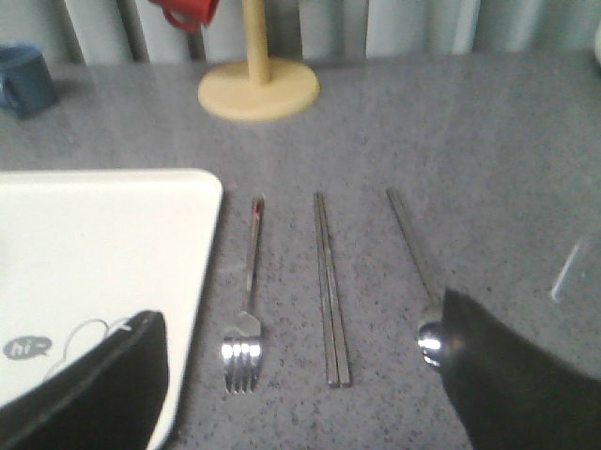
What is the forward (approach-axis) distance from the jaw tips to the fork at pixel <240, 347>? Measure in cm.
Roughly 16.0 cm
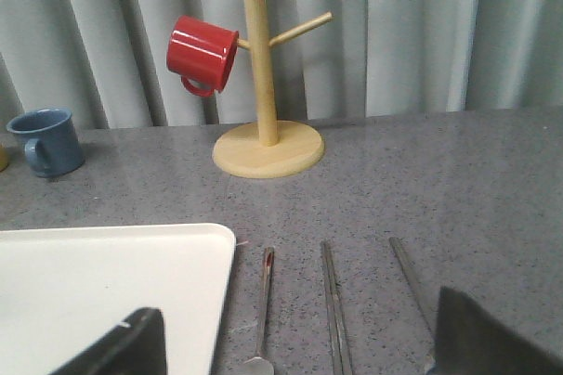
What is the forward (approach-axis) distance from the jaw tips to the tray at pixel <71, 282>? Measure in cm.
Roughly 27.0 cm
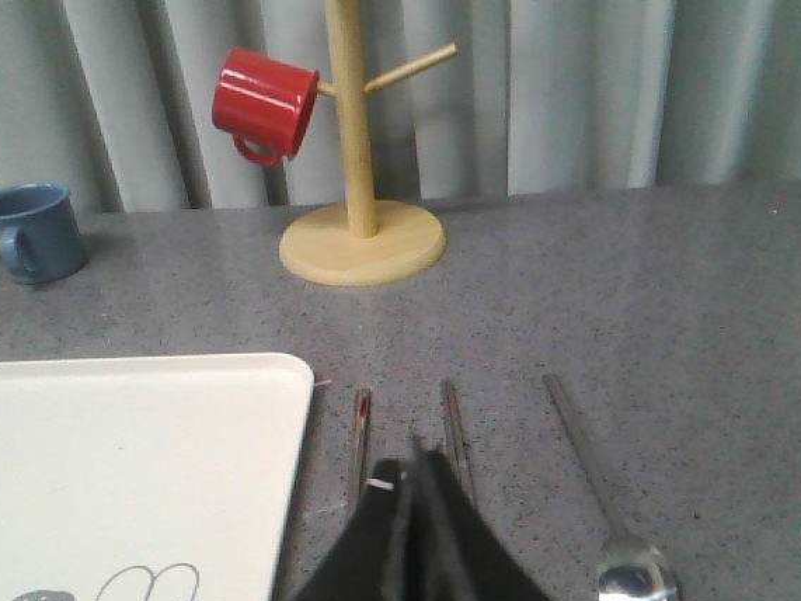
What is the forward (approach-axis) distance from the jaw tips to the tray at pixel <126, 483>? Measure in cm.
Roughly 23.6 cm
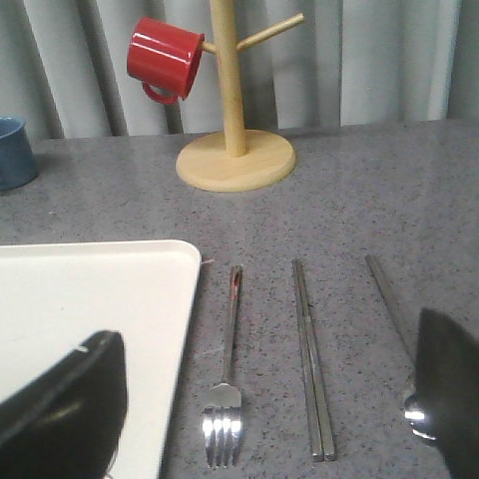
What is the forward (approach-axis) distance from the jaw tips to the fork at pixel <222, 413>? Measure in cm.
Roughly 16.2 cm
